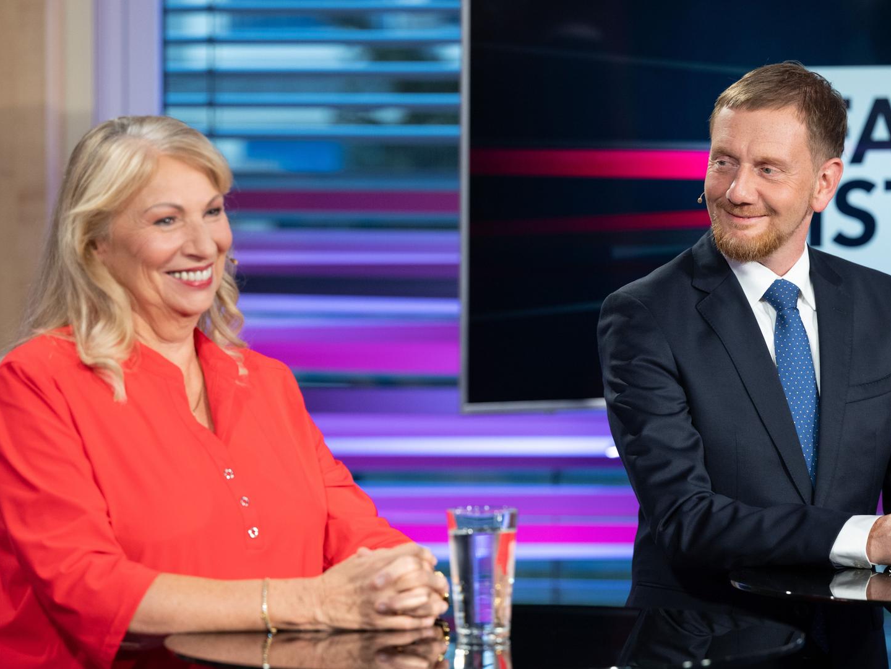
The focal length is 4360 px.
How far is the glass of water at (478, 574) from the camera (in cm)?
499.9
